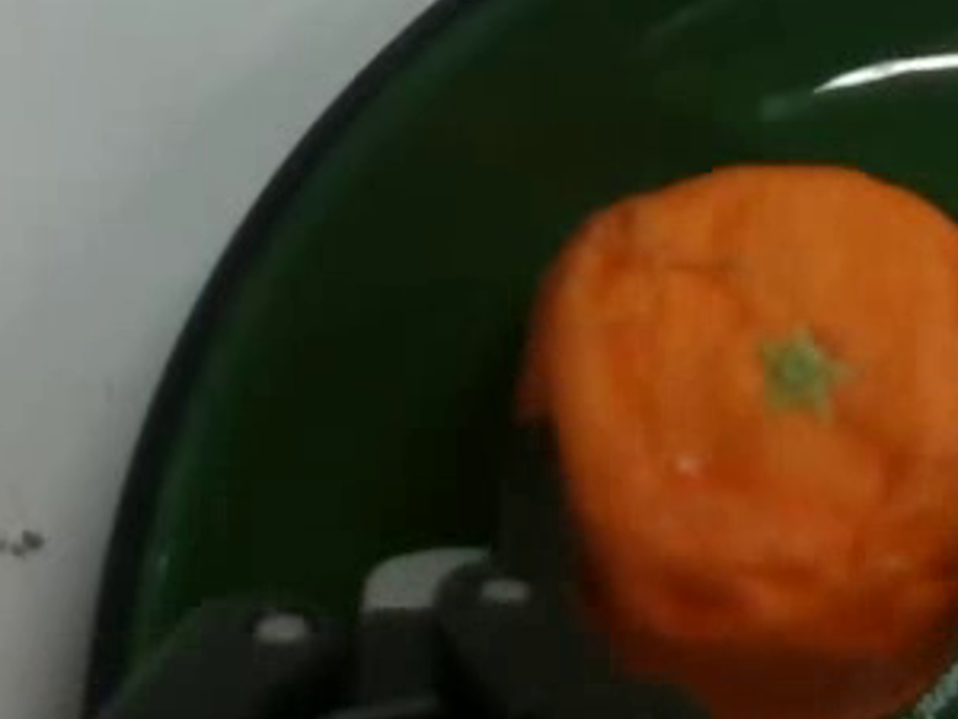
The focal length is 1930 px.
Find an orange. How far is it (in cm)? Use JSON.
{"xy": [771, 429], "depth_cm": 16.9}
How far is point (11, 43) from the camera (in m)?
0.274
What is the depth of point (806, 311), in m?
0.174
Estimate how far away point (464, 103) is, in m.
0.240
